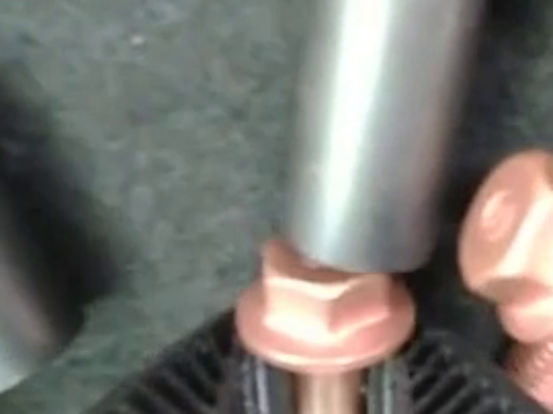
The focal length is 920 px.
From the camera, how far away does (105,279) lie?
0.14 m

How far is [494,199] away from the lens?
0.10 m

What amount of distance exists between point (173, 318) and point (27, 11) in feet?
0.16

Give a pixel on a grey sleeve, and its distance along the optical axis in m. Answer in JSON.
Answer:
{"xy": [384, 105], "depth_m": 0.100}

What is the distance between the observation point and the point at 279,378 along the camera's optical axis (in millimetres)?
118

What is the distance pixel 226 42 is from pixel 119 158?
24 millimetres

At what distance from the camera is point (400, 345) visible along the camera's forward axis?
0.11 metres

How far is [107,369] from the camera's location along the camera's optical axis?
0.496 ft

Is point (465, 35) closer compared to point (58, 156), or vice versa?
point (465, 35)

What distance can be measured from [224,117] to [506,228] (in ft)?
0.14

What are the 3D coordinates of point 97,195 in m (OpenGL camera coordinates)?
(-0.025, 0.002, -0.137)

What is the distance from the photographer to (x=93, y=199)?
0.14 m

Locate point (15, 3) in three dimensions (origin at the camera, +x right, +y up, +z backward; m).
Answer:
(-0.034, 0.027, -0.126)

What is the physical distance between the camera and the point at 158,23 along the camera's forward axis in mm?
122

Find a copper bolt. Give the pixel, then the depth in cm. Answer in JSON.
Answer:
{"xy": [326, 318], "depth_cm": 10.9}

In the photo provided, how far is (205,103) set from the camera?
0.411 ft

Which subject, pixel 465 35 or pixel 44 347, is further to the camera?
pixel 44 347

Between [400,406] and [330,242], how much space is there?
2.0cm
